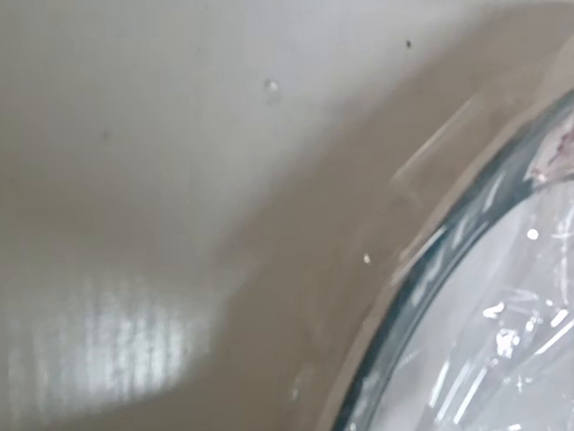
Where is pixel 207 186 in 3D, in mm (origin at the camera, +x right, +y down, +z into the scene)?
(-10, -4, 82)

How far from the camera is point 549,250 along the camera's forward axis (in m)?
0.13

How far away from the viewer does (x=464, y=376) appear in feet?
0.42

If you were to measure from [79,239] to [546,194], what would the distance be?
0.10 m

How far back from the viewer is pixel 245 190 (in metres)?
0.09

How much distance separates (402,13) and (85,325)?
2.40 inches

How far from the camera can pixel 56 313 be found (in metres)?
0.08

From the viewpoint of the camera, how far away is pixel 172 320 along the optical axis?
85mm

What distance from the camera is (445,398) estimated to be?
12.6 centimetres

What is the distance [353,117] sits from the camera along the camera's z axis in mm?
91

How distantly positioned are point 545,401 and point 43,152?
13.8 centimetres

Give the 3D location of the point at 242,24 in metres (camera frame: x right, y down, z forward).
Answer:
(-0.005, -0.023, 0.077)

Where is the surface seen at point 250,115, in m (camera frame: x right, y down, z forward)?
(-0.004, -0.013, 0.082)

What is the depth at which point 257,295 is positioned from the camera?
0.09m

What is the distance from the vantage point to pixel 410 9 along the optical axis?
0.297ft
